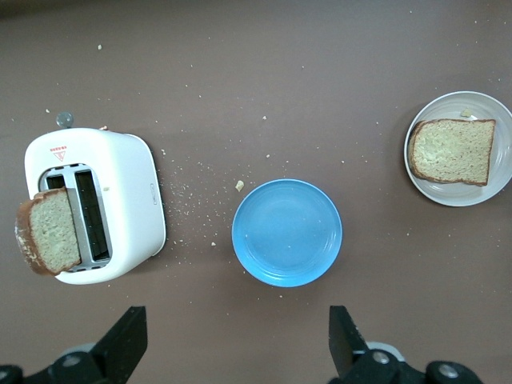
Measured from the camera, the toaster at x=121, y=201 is 43.4 cm away.
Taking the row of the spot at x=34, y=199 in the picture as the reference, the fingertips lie below it.
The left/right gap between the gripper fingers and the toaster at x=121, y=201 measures 18.3 cm to the left.
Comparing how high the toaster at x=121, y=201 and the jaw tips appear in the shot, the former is higher.
